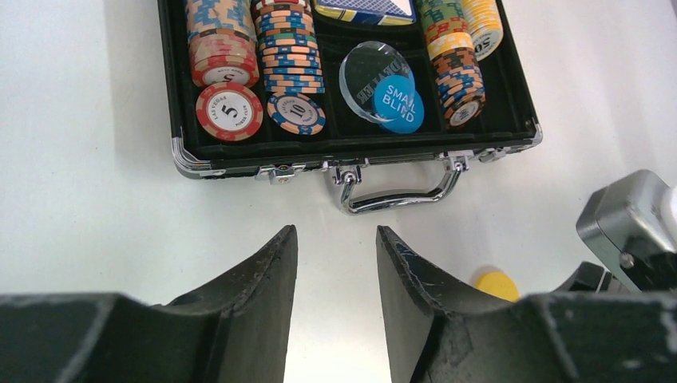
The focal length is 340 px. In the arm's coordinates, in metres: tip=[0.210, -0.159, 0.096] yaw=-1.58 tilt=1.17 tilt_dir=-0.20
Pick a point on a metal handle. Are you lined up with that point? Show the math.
Metal handle: at (374, 203)
Spot straight below the gripper: (282, 250)
Error right in the image ≈ 0.067 m
Error up in the image ≈ 0.037 m
Image right, in the arm's axes = (cos(yaw), sin(yaw)) = (cos(-1.58), sin(-1.58)) = (-0.009, -1.000)
Image up, in the arm's axes = (-sin(yaw), cos(yaw)) = (1.000, -0.009)
Move = error right × image right + error up × image up = 0.067 × (-0.009, -1.000) + 0.037 × (1.000, -0.009) = (0.036, -0.067) m
New position = tip + move = (0.210, -0.159) + (0.036, -0.067) = (0.246, -0.226) m
Distance to move = √(0.036² + (-0.067)²) = 0.076 m
Lined up (within 0.02 m)? 0.076 ≥ 0.02, so no
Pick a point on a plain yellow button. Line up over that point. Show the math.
Plain yellow button: at (494, 282)
Spot straight below the gripper: (282, 250)
Error right in the image ≈ 0.183 m
Error up in the image ≈ -0.022 m
Image right, in the arm's axes = (cos(yaw), sin(yaw)) = (cos(-1.58), sin(-1.58)) = (-0.009, -1.000)
Image up, in the arm's axes = (-sin(yaw), cos(yaw)) = (1.000, -0.009)
Move = error right × image right + error up × image up = 0.183 × (-0.009, -1.000) + (-0.022) × (1.000, -0.009) = (-0.024, -0.183) m
New position = tip + move = (0.210, -0.159) + (-0.024, -0.183) = (0.186, -0.342) m
Distance to move = √((-0.024)² + (-0.183)²) = 0.185 m
Lined up before moving (within 0.02 m)? 0.185 ≥ 0.02, so no
